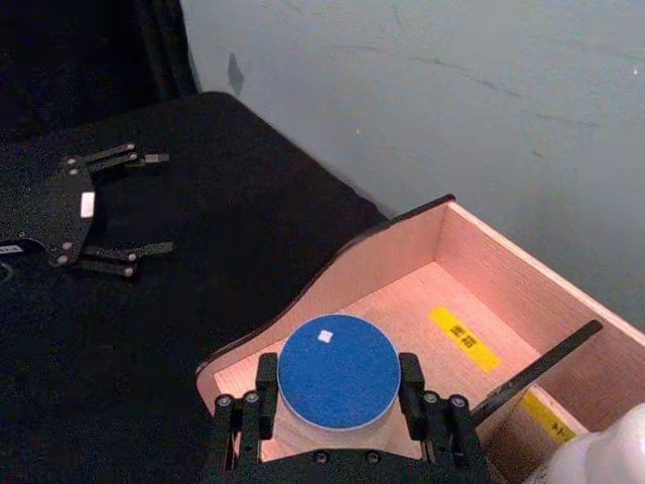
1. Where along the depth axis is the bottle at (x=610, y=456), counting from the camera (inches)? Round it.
4
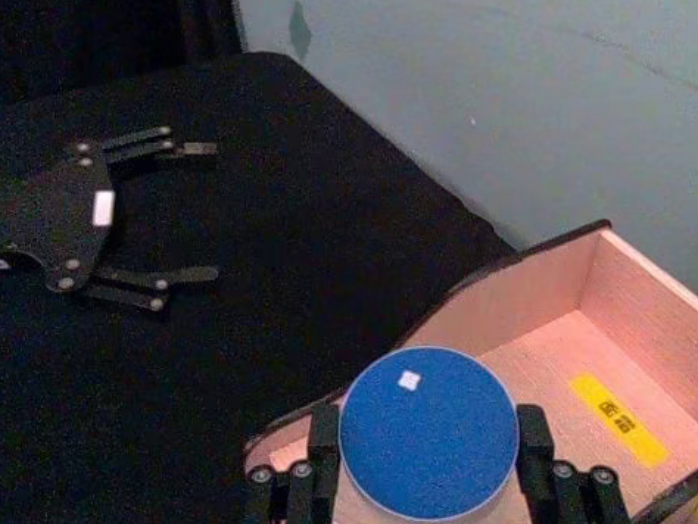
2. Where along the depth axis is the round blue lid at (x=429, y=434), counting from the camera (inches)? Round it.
6
